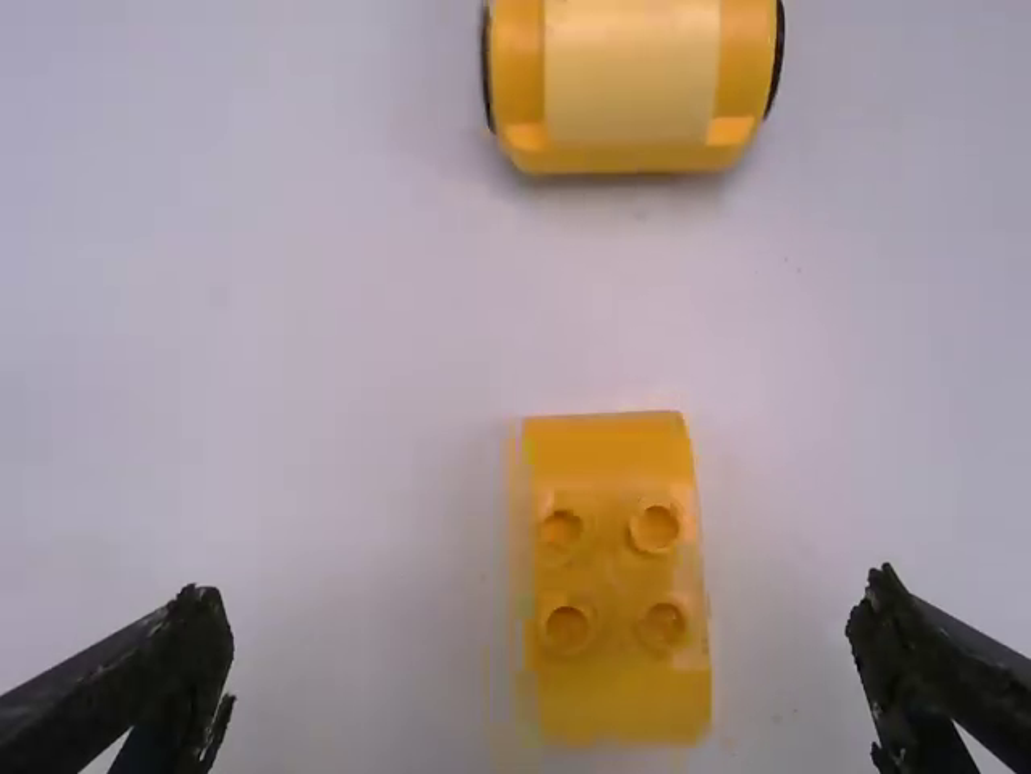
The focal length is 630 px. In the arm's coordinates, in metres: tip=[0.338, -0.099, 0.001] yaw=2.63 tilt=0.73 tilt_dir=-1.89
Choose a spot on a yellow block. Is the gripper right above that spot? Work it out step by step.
Yellow block: pixel (606, 571)
Spot straight below the gripper: (543, 614)
Error right in the image ≈ 0.010 m
Error up in the image ≈ 0.007 m
Image right, in the arm's axes = (cos(yaw), sin(yaw)) = (cos(2.63), sin(2.63)) = (-0.872, 0.490)
Image up, in the arm's axes = (-sin(yaw), cos(yaw)) = (-0.490, -0.872)
Move = error right × image right + error up × image up = 0.010 × (-0.872, 0.490) + 0.007 × (-0.490, -0.872) = (-0.012, -0.001) m
Target = tip + move = (0.338, -0.099) + (-0.012, -0.001) = (0.326, -0.100) m
Distance to move = √((-0.012)² + (-0.001)²) = 0.012 m
Lined up (within 0.02 m)? 0.012 < 0.02, so yes
